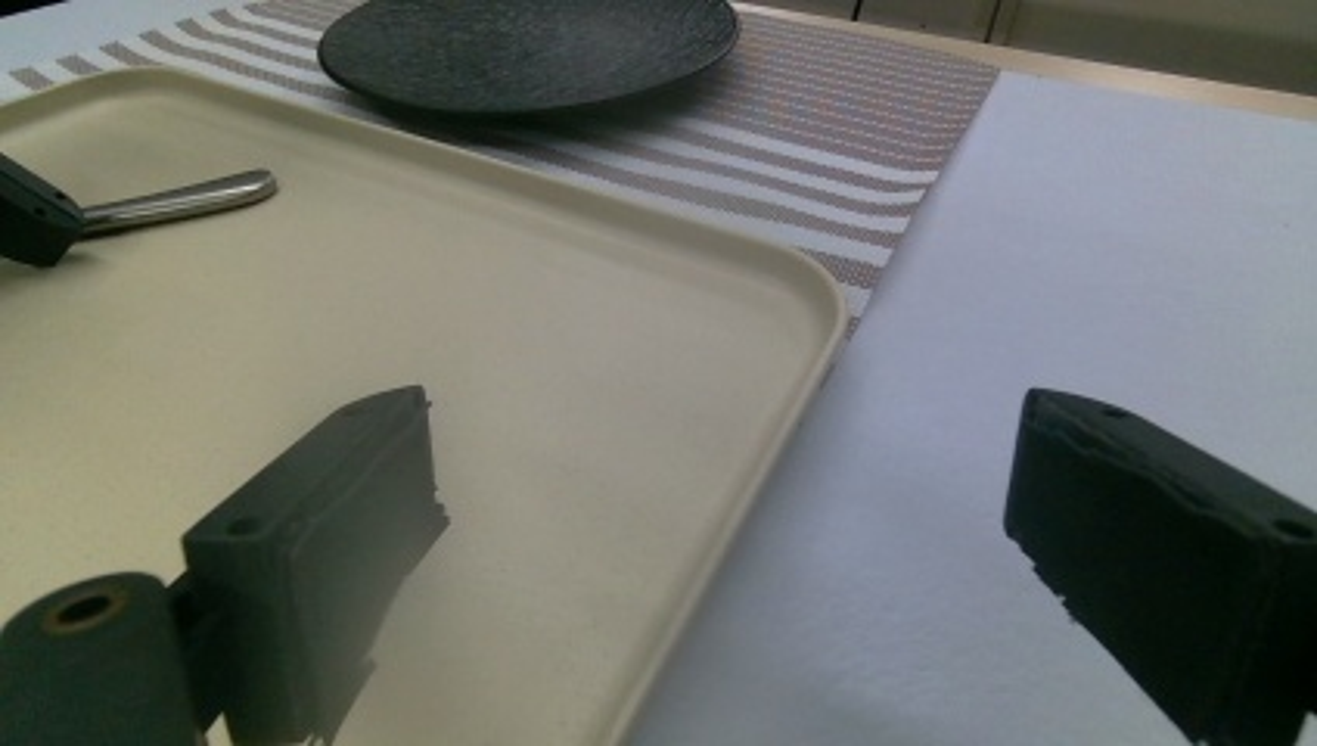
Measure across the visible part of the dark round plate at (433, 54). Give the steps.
Real size ≈ 18.6 cm
Edge pixels: (321, 57), (719, 57)
Apparent size = 719 − 321 = 398 px
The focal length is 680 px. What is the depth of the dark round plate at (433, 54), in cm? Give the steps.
Distance = focal length × real size ÷ apparent size = 680 × 18.6 ÷ 398 = 31.8 cm
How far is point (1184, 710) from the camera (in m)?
0.070
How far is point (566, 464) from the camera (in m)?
0.168
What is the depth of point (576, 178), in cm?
26.5
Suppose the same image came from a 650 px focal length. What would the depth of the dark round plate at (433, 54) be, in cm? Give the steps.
Distance = focal length × real size ÷ apparent size = 650 × 18.6 ÷ 398 = 30.4 cm
